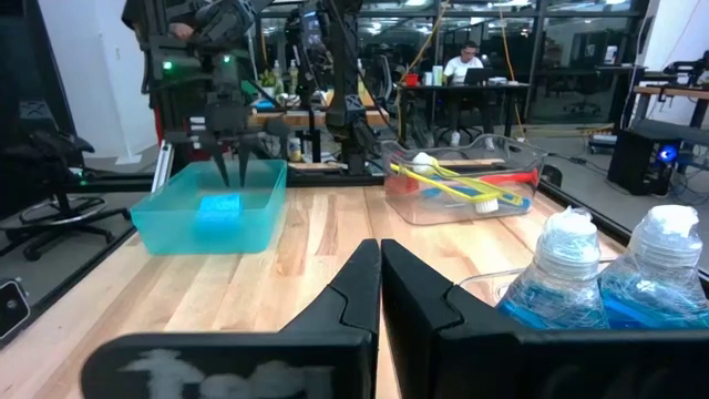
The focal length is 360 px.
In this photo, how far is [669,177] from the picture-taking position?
9.305ft

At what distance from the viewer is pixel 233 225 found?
48.1 cm

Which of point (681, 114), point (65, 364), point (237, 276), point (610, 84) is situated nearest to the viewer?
point (65, 364)

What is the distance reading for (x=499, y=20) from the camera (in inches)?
171.12

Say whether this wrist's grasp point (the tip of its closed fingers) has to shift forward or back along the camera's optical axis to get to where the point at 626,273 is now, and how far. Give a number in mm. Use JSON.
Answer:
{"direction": "forward", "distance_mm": 98}

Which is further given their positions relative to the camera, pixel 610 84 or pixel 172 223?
pixel 610 84

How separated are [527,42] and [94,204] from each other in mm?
4880

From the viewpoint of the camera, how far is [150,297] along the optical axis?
1.333 ft

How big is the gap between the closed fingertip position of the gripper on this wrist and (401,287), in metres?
0.030

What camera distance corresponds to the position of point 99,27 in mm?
3401

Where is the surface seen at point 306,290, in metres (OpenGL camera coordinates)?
(-0.053, -0.109, -0.416)

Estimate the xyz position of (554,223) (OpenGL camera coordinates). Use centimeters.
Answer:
(10.9, -1.4, -19.3)

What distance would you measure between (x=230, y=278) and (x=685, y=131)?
3.714 m

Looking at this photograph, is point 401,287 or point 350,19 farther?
point 350,19

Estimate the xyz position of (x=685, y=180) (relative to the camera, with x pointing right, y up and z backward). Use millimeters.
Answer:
(2775, 136, -2971)

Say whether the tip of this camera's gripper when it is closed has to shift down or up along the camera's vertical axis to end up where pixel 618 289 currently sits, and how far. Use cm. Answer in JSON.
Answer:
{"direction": "down", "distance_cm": 3.5}

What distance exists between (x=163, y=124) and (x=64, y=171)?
0.231 m

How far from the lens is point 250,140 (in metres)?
0.567

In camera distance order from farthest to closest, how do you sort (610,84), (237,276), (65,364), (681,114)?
1. (610,84)
2. (681,114)
3. (237,276)
4. (65,364)

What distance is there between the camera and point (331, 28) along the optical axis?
66.9 centimetres

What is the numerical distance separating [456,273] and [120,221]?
2719mm

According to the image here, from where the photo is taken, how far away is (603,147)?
4042 millimetres

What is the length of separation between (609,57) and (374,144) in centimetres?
449.9

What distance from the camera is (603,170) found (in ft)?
11.372

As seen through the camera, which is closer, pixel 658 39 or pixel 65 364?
pixel 65 364

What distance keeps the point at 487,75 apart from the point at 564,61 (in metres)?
1.376

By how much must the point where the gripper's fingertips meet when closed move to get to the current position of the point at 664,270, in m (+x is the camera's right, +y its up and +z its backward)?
(0.159, -0.022, -0.085)
